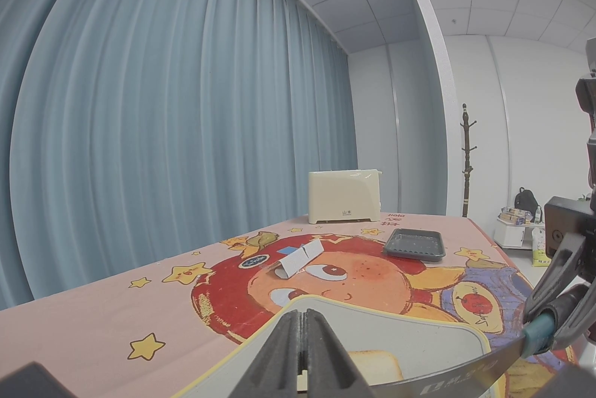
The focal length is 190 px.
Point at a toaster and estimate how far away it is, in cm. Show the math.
Location: (344, 196)
Endpoints: (308, 198), (380, 195)
Apparent span = sqrt((380 - 308)**2 + (198 - 195)**2) = 72 px
True span ~ 22.2 cm
Depth = focal length * true span / apparent span = 190 * 22.2 / 72 = 58.6 cm
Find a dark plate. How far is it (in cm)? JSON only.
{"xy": [414, 242], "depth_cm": 34.2}
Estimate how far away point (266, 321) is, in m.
0.179
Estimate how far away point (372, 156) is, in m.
2.617
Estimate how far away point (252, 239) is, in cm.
47.2
